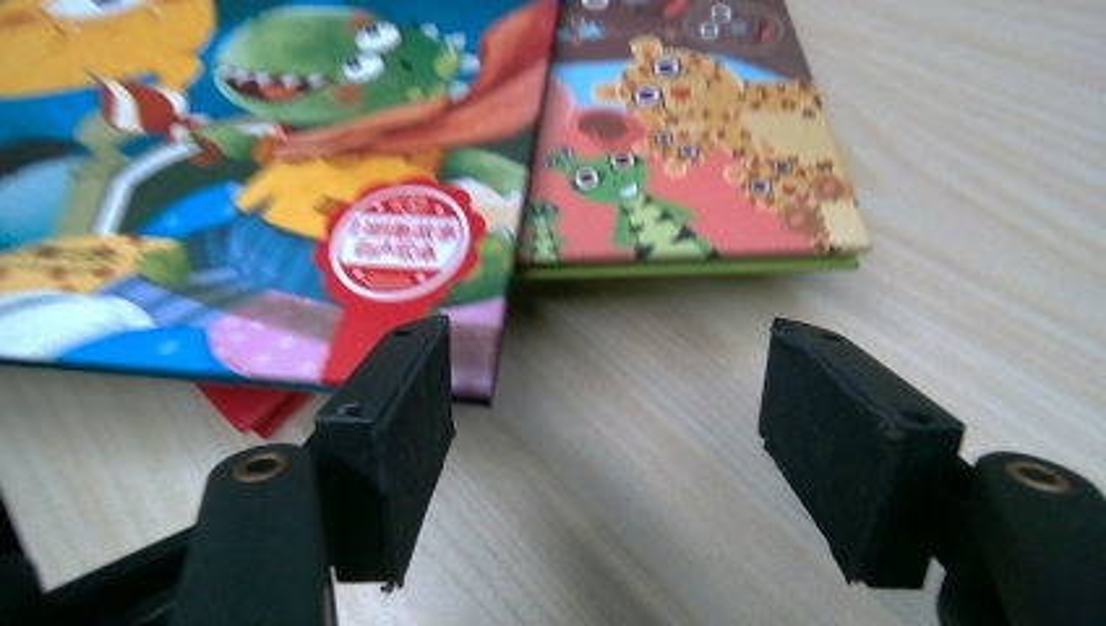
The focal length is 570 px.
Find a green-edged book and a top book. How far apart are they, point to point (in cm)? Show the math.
Green-edged book: at (692, 157), depth ~ 14.4 cm
Top book: at (264, 196), depth ~ 13.6 cm
Offset in the image plane ~ 10.6 cm
Depth offset = 14.4 - 13.6 = 0.8 cm
Straight-line distance = sqrt(offset in the image plane**2 + depth offset**2) = sqrt(10.6**2 + 0.8**2) = 10.6 cm
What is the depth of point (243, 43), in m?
0.164
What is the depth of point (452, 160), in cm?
14.0
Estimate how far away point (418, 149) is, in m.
0.142
